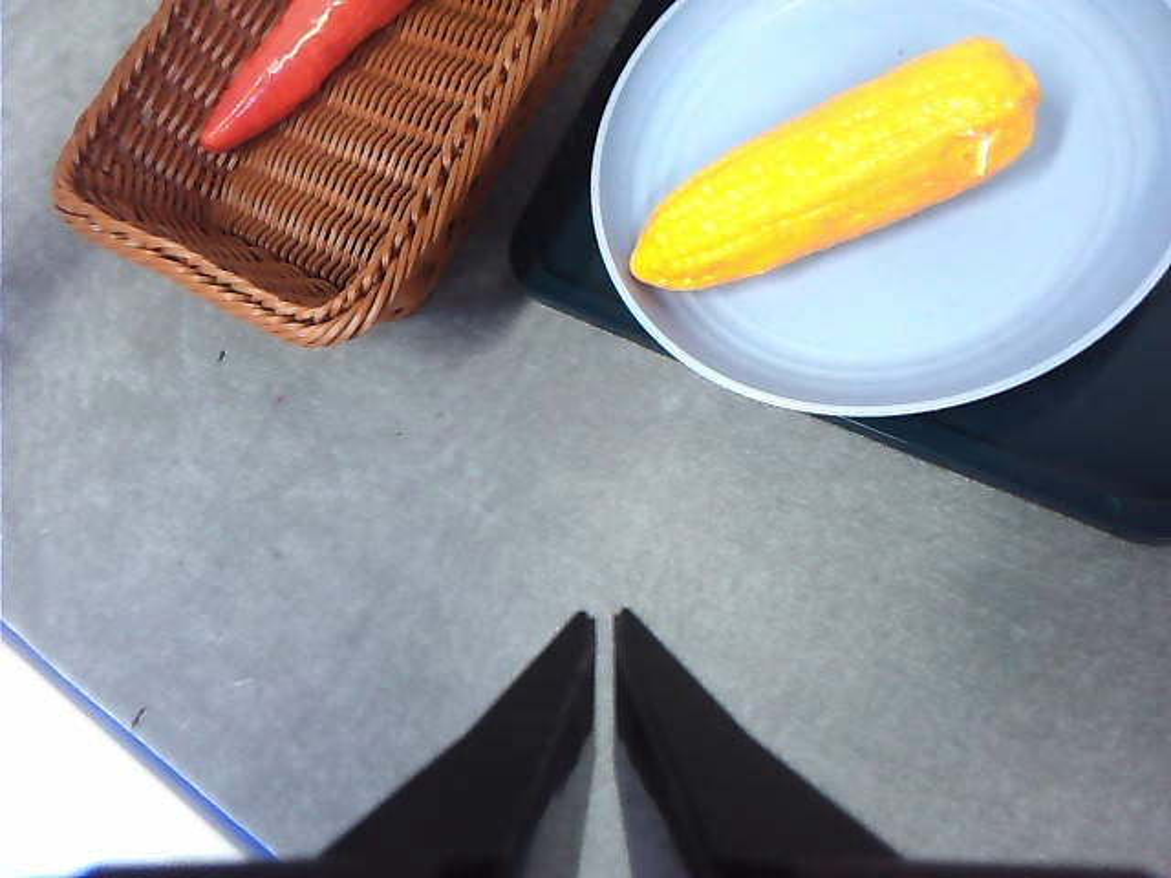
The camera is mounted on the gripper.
Between the plate and the red pepper, which is at greater depth?
Answer: the red pepper
What's the corn's width?
Answer: 4.3 cm
What is the depth value of the corn?
Answer: 25.3 cm
